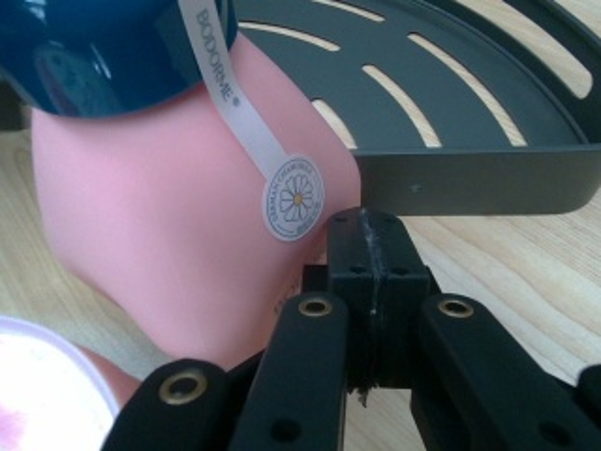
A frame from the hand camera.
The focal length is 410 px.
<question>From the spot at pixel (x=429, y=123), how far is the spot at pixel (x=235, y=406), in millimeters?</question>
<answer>Somewhere around 180 mm.</answer>
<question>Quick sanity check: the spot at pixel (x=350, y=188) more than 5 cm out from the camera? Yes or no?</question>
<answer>yes</answer>
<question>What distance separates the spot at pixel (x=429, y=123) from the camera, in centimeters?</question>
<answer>Approximately 20.5 cm.</answer>
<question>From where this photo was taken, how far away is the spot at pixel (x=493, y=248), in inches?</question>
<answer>Around 6.5 in.</answer>
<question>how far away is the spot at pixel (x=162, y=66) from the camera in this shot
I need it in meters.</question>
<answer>That's 0.068 m.</answer>
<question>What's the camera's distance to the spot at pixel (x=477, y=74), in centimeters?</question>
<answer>Looks like 21.9 cm.</answer>
